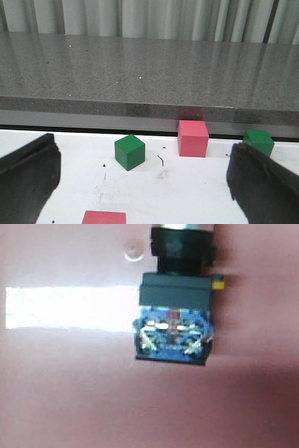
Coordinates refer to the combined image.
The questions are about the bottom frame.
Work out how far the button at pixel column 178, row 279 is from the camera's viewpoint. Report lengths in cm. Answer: About 23.8 cm from the camera.
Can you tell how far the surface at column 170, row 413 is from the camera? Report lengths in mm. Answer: Looks like 272 mm.
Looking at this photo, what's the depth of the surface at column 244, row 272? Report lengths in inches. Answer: Estimated at 10.4 in.
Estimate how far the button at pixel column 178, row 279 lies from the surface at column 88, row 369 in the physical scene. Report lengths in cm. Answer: My estimate is 7.3 cm.
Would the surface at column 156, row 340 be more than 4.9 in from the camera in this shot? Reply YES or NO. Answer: YES
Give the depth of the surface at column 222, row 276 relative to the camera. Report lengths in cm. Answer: Close to 24.3 cm.
